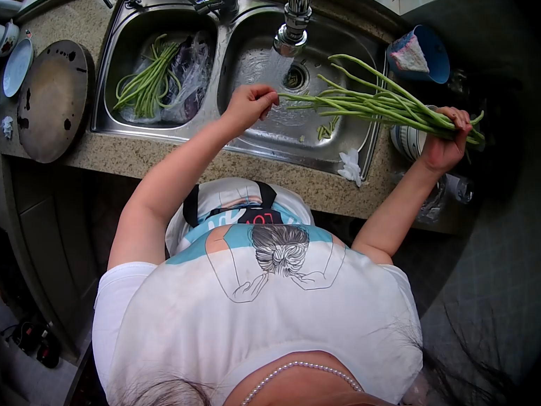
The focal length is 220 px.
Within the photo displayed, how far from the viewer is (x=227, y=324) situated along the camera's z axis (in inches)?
6.08

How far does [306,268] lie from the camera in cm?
21.6

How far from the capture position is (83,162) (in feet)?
1.379

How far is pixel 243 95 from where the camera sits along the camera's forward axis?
0.332 m

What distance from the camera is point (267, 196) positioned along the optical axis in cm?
39.5

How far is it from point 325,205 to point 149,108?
544 millimetres

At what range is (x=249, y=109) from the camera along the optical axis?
0.332m

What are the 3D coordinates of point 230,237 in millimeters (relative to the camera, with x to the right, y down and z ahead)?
(-40, 35, 214)

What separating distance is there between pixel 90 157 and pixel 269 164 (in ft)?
1.588

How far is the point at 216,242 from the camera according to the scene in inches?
8.24

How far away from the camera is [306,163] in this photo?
549mm

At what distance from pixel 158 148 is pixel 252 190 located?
260 millimetres

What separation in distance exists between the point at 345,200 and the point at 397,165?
20.0cm

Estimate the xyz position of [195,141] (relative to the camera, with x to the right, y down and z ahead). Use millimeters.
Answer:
(-111, -92, 301)

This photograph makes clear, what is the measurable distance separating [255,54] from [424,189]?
1.995ft

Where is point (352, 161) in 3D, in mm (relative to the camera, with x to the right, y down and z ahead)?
(226, -112, 552)

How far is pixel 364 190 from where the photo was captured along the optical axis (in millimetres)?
568

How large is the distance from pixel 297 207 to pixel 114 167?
464 mm
